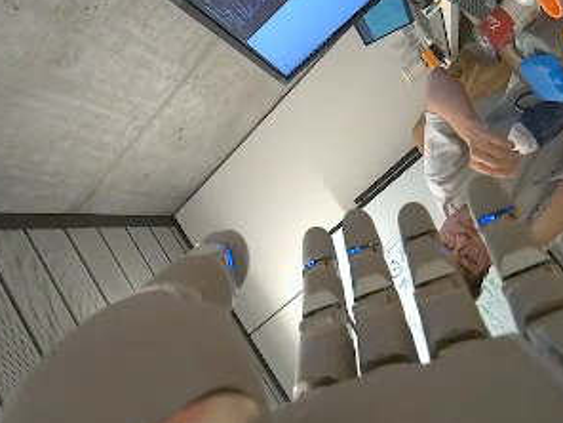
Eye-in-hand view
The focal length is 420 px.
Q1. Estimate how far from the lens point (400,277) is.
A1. 196.0 cm

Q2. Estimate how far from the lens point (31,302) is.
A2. 156.5 cm

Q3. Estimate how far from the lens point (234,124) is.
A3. 239.9 cm

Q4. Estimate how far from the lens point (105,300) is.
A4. 185.4 cm

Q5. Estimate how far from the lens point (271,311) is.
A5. 246.8 cm

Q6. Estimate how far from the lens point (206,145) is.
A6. 236.3 cm

